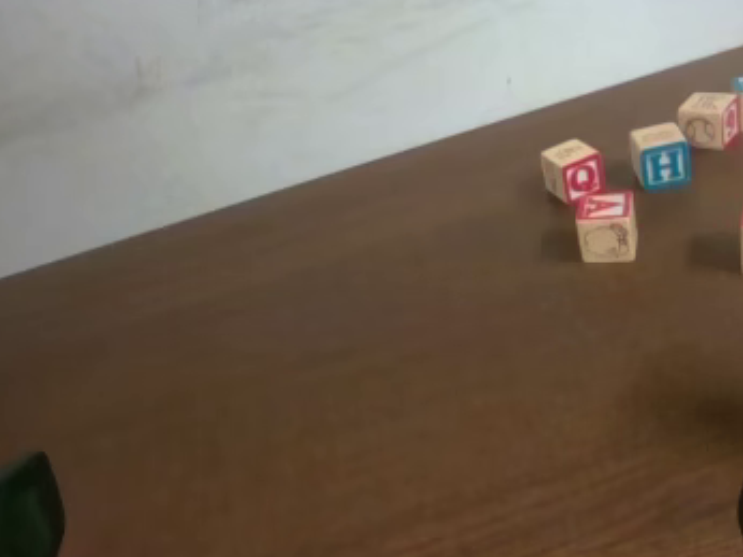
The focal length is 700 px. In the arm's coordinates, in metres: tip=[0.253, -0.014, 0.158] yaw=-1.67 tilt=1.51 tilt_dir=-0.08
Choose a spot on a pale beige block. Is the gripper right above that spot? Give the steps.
Pale beige block: pixel (707, 115)
Going straight down, the gripper lands: below the picture
Error right in the picture ~ 0.175 m
Error up in the picture ~ 0.384 m
Picture right, in the arm's axes = (cos(yaw), sin(yaw)) = (cos(-1.67), sin(-1.67)) = (-0.099, -0.995)
Picture up, in the arm's axes = (-sin(yaw), cos(yaw)) = (0.995, -0.099)
Move = error right * picture right + error up * picture up = 0.175 * (-0.099, -0.995) + 0.384 * (0.995, -0.099) = (0.365, -0.212) m
Goal = tip + move = (0.253, -0.014) + (0.365, -0.212) = (0.618, -0.226) m
Distance to move = sqrt(0.365**2 + (-0.212)**2) = 0.422 m
Lined up (within 0.02 m)? 0.422 >= 0.02, so no
